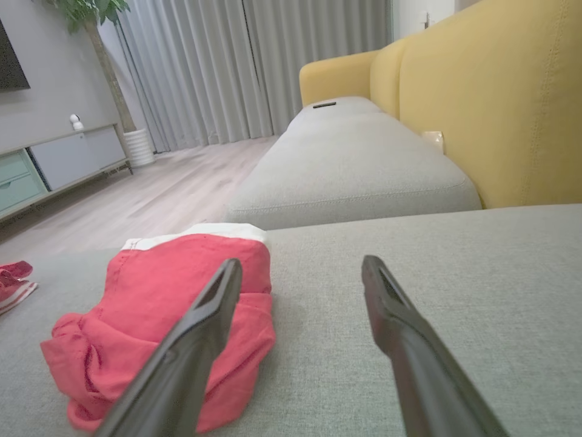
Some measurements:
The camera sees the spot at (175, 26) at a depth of 3.48 m.
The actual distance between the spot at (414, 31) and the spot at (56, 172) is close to 2.83 m.
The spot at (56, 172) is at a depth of 2.21 m.
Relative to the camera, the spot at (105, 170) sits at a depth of 2.69 m.
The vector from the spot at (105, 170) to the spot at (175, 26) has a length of 1.92 m.
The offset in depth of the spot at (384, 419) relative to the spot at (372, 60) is -2.36 m.
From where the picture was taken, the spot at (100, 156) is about 2.65 m away.
